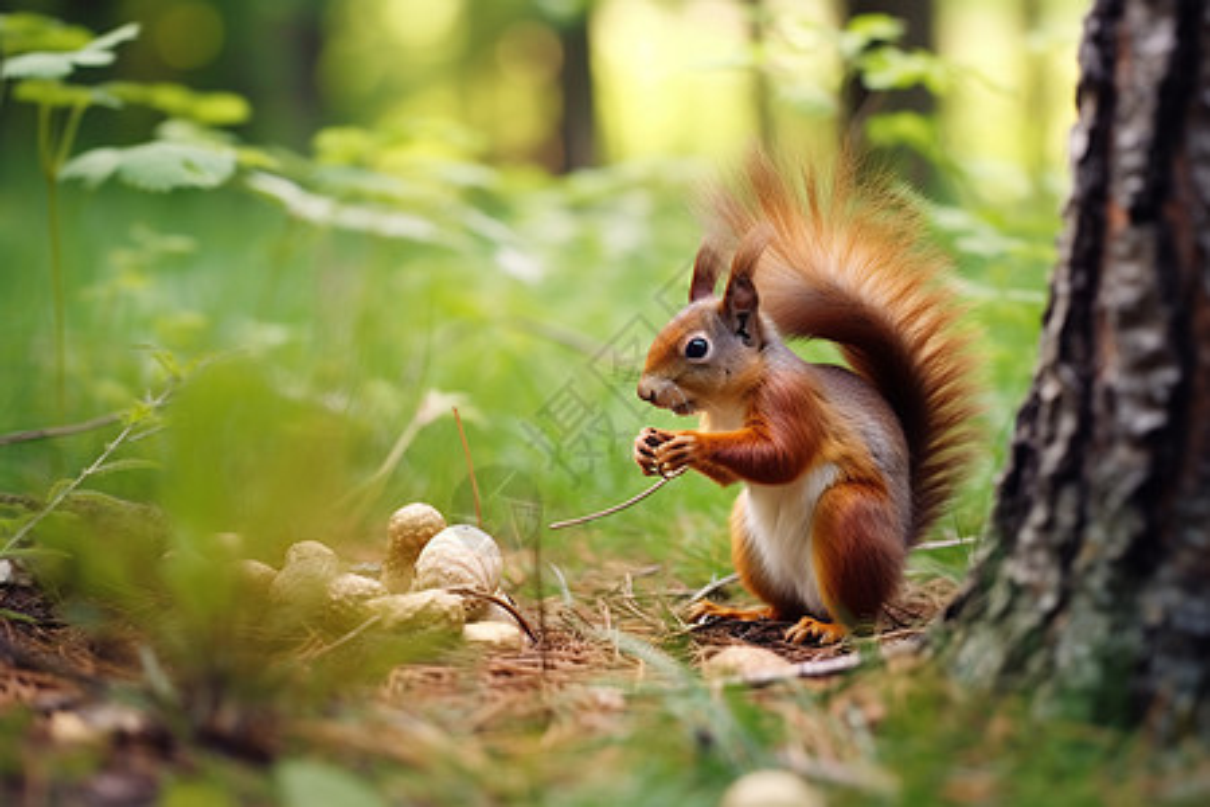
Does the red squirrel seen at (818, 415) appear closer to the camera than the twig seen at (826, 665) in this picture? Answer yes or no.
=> no
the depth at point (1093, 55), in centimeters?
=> The camera is 62.8 centimeters from point (1093, 55).
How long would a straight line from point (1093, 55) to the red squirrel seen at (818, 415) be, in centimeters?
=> That's roughly 23.1 centimeters.
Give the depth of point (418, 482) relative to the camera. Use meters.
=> It's roughly 0.987 meters from the lens.
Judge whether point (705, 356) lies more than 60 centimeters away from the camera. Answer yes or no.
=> yes
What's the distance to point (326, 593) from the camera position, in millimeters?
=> I'd estimate 746 millimeters.
